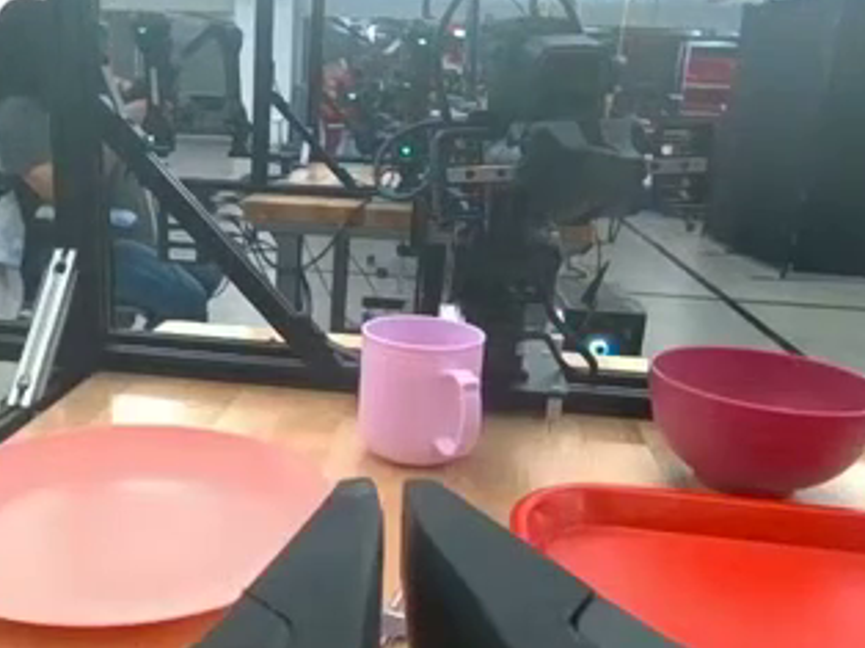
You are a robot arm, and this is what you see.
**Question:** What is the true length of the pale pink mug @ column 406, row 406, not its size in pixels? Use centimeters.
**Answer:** I'd say 11.5 cm.

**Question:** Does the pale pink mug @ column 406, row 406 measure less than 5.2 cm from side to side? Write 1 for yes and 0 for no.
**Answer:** 0

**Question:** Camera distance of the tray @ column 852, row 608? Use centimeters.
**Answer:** About 46.5 cm.

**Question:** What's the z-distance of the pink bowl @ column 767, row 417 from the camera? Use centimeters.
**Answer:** The pink bowl @ column 767, row 417 sits about 55.8 cm away.

